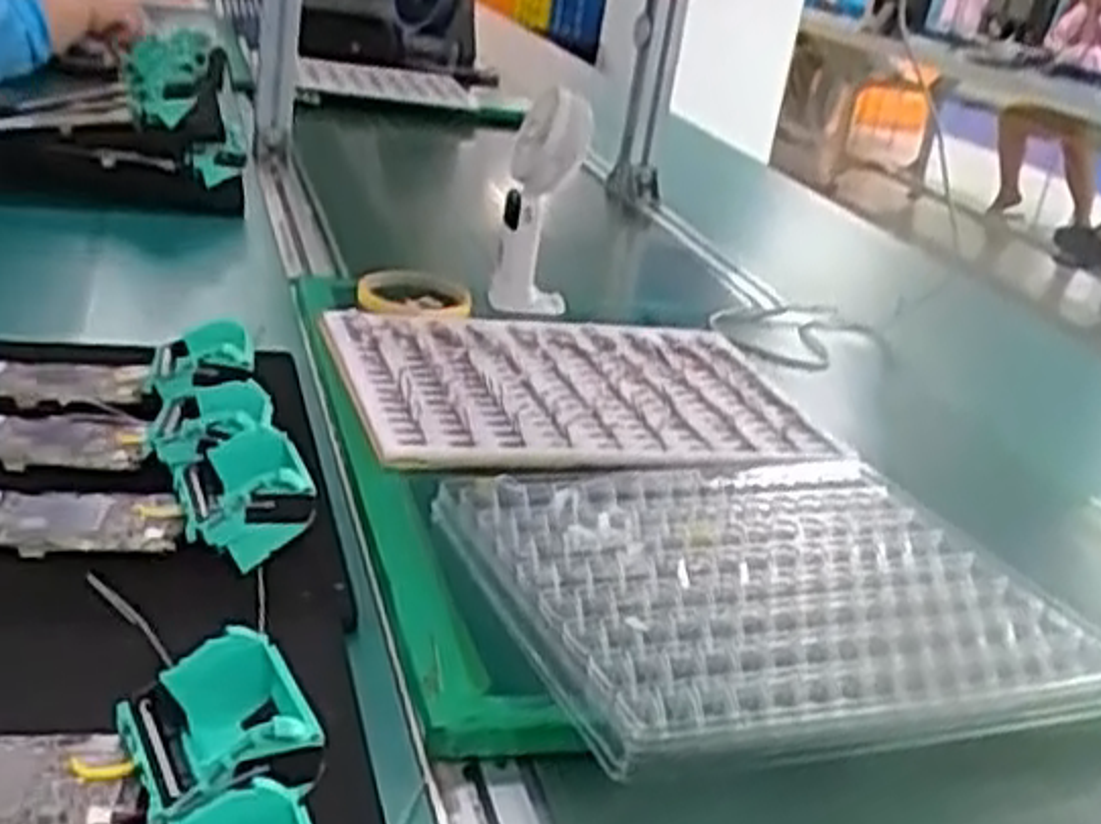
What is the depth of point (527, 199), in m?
1.057
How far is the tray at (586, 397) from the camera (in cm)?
90.2
